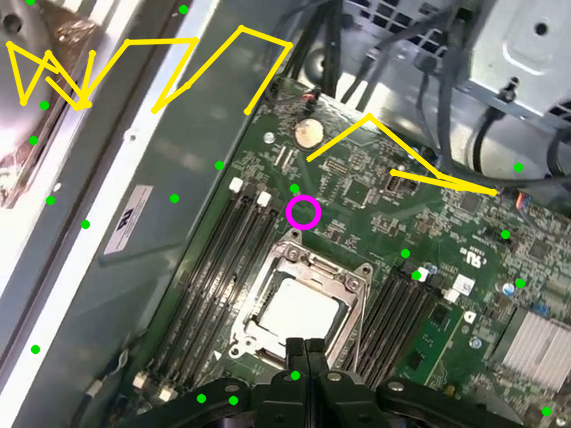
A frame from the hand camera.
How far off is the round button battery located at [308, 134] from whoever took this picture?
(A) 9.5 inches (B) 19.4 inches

A

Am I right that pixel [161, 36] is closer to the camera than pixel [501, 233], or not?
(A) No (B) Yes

B

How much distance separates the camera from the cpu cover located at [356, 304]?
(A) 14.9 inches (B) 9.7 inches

B

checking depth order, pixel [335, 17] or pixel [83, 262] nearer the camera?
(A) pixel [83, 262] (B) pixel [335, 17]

A

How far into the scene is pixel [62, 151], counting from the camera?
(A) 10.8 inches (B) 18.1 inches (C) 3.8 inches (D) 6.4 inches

A

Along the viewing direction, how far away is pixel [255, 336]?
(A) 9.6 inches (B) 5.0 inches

A

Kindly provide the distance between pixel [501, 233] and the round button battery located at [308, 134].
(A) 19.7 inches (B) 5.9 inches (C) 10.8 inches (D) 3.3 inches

B

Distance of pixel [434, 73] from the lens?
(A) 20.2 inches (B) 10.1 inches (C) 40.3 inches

B

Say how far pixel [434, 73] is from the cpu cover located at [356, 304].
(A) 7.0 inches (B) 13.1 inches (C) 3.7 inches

A

